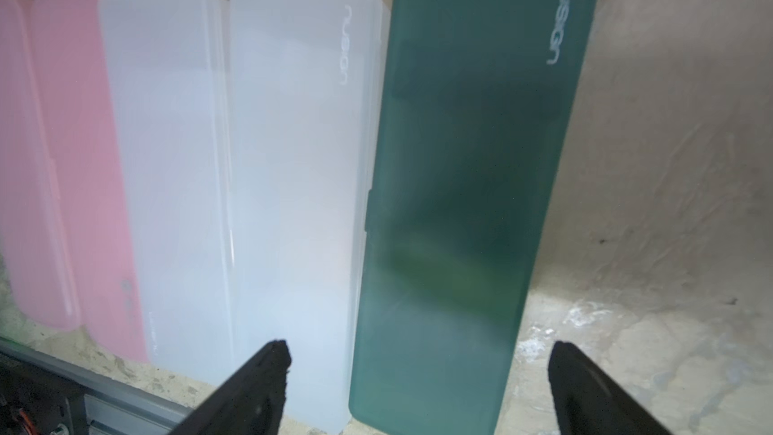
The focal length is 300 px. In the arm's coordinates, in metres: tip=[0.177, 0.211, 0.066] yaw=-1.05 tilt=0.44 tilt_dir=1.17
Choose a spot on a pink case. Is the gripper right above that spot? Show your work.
Pink case: at (65, 20)
Spot straight below the gripper: (445, 302)
Gap right in the image ≈ -0.237 m
Gap up in the image ≈ 0.135 m
Image right, in the arm's axes = (cos(yaw), sin(yaw)) = (cos(-1.05), sin(-1.05)) = (0.498, -0.867)
Image up, in the arm's axes = (-sin(yaw), cos(yaw)) = (0.867, 0.498)
Move = gap right × image right + gap up × image up = -0.237 × (0.498, -0.867) + 0.135 × (0.867, 0.498) = (-0.001, 0.273) m
Goal = tip + move = (0.177, 0.211) + (-0.001, 0.273) = (0.176, 0.484) m
Distance to move = √((-0.001)² + 0.273²) = 0.273 m
Lined up (within 0.02 m)? 0.273 ≥ 0.02, so no
